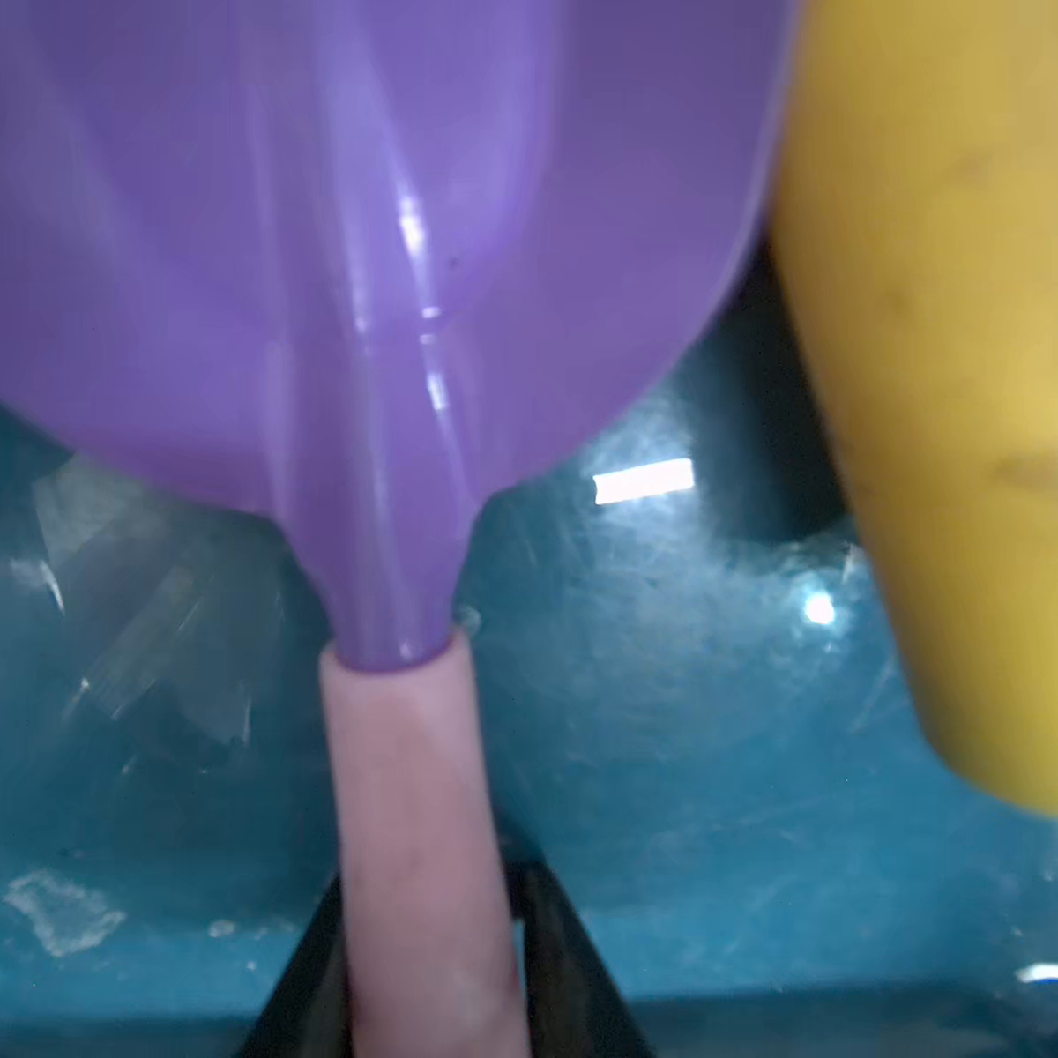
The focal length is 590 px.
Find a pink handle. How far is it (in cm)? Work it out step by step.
Location: (430, 949)
Edge pixels: (340, 858), (495, 843)
Span in pixels = sqrt((495 - 340)^2 + (858 - 843)^2) = 156 px
Physical span ≈ 1.8 cm
Depth = focal length * physical span / span in pixels = 590 * 1.8 / 156 = 6.8 cm
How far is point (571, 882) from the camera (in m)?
0.100
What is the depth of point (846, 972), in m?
0.108
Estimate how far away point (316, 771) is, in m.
0.091
